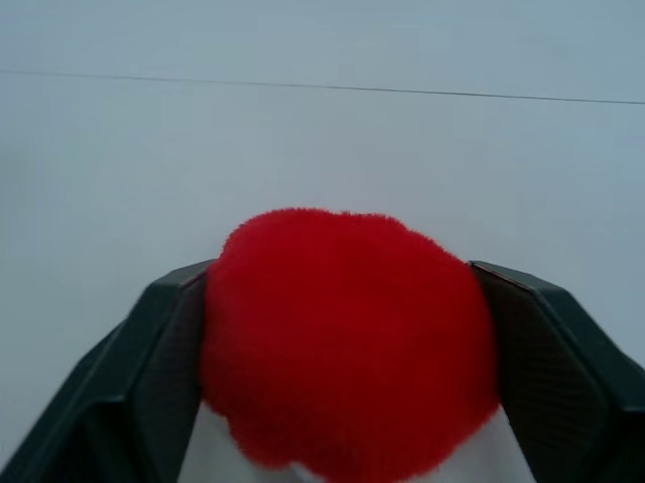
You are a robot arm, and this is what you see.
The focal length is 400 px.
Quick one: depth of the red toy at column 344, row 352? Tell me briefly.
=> Along the camera's viewing axis, the red toy at column 344, row 352 is 2.7 in out.
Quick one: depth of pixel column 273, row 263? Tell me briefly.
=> Along the camera's viewing axis, pixel column 273, row 263 is 3.1 in out.
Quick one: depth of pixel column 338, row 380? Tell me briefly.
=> Along the camera's viewing axis, pixel column 338, row 380 is 2.6 in out.
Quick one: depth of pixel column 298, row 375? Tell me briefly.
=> Along the camera's viewing axis, pixel column 298, row 375 is 2.6 in out.
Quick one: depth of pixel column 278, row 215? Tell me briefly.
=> Along the camera's viewing axis, pixel column 278, row 215 is 3.6 in out.
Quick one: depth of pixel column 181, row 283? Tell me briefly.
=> Along the camera's viewing axis, pixel column 181, row 283 is 2.8 in out.
